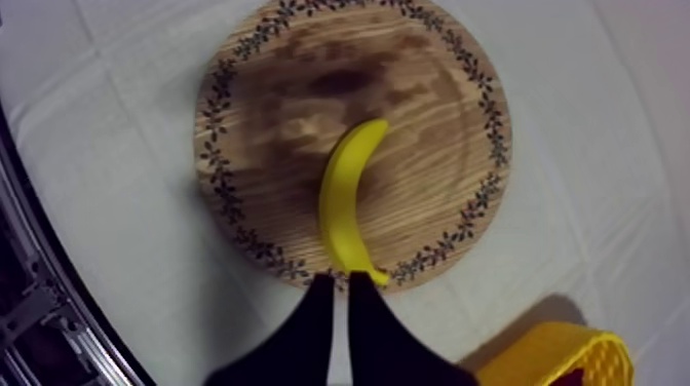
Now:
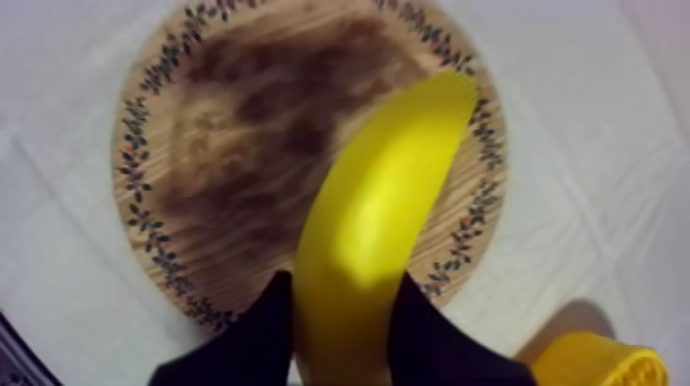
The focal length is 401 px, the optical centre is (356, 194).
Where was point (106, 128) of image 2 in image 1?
[195, 78]
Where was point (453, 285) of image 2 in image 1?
[456, 254]
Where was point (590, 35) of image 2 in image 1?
[591, 76]
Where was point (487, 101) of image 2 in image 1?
[500, 113]
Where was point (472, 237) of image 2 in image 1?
[476, 217]
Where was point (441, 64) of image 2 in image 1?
[468, 79]
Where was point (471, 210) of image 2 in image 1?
[478, 196]
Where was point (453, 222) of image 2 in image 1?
[462, 202]
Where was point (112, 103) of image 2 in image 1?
[206, 59]
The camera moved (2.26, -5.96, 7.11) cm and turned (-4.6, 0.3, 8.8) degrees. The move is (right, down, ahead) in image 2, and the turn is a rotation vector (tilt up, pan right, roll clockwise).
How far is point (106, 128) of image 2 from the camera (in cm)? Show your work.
In image 1: (195, 78)
Lens distortion: too large to triangulate
Depth by eye ~ 25.6 cm
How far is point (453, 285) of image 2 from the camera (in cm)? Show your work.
In image 1: (456, 254)
Lens distortion: small
Without the rotation = (456, 254) rotated by (4.6, -0.3, -8.8) degrees = (459, 206)
Disparity in y = 206 - 285 = -79 px
Pixels from centre = 206 - 194 = 12 px
Depth = (focal length * move down - pixels from centre * move ahead) / disparity = (401 * (-5.96) - 12 * 7.11) / (-79) = (-2389.96 - 85.32) / (-79) = -2475.28 / (-79) = 31.3 cm
